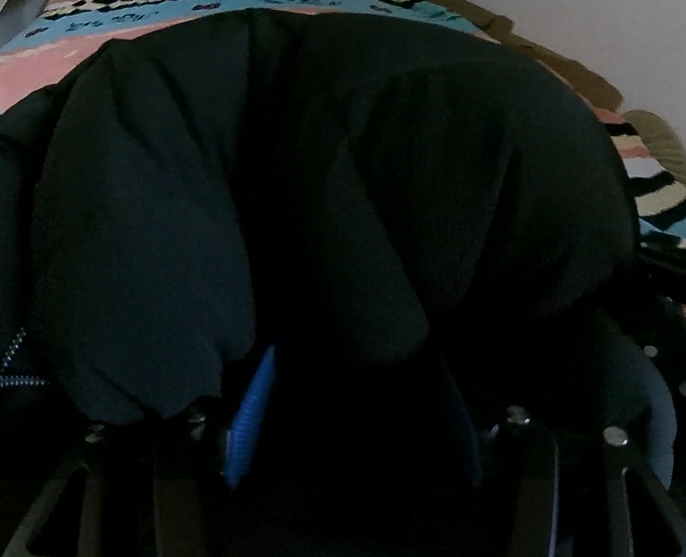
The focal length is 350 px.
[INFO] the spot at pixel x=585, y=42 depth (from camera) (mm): 652
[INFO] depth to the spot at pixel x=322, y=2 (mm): 809
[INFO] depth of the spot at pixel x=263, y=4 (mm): 712
